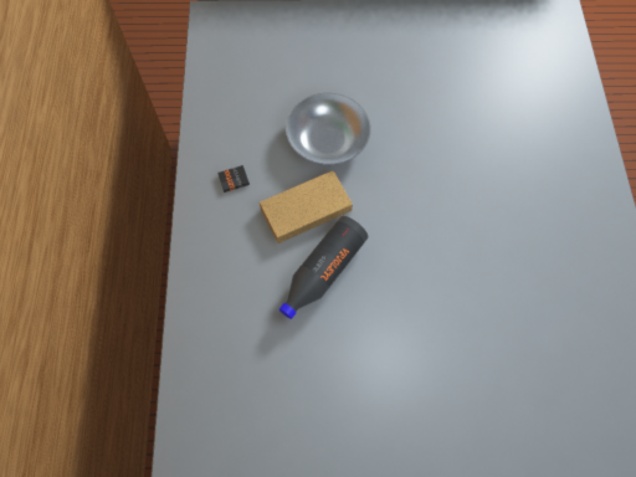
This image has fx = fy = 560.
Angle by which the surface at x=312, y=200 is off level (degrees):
0
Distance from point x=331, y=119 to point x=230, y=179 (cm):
26
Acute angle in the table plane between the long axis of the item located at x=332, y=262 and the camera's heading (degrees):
35
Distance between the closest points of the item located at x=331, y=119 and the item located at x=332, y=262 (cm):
11
